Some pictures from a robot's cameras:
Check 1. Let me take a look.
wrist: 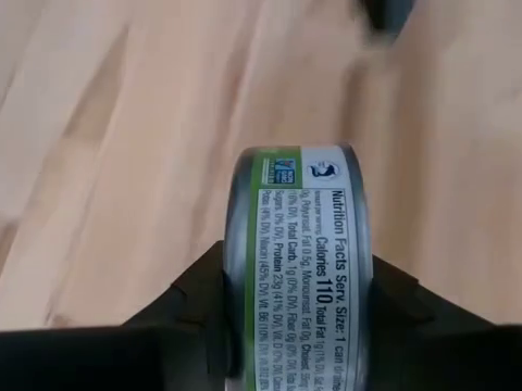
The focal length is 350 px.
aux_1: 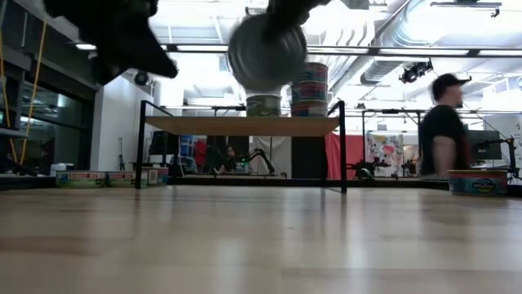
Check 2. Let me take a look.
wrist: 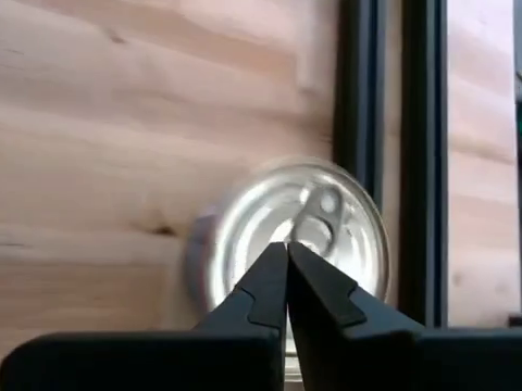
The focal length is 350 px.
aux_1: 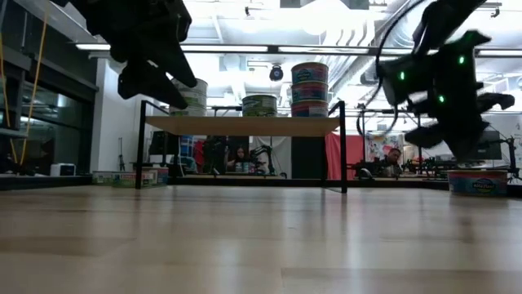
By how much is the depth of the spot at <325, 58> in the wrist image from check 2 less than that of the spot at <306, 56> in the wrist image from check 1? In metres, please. 0.101 meters
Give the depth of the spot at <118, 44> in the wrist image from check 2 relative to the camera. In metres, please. 0.157 meters
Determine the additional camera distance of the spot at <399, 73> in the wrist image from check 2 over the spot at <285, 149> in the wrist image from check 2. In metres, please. 0.044 meters
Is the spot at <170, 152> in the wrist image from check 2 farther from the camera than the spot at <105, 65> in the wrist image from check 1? no
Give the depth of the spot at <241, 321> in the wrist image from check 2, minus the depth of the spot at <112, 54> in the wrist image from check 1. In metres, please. -0.230 meters
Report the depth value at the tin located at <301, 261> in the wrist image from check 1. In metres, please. 0.079 meters
